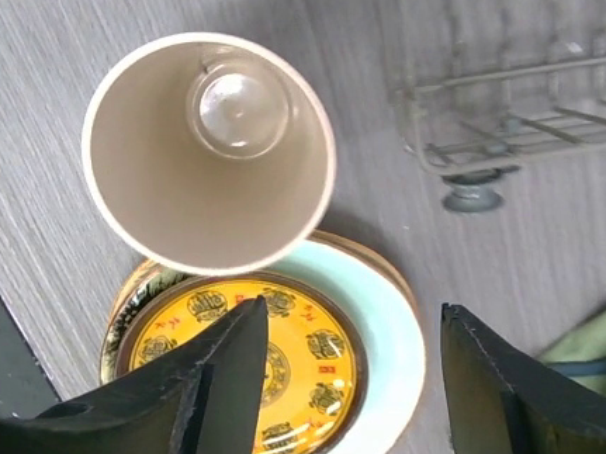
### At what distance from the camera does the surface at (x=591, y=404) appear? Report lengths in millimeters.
73

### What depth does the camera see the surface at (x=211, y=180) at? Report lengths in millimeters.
281

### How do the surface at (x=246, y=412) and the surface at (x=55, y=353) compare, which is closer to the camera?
surface at (x=246, y=412)

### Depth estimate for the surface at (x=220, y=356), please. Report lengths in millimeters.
99

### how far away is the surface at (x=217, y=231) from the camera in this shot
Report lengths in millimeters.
235

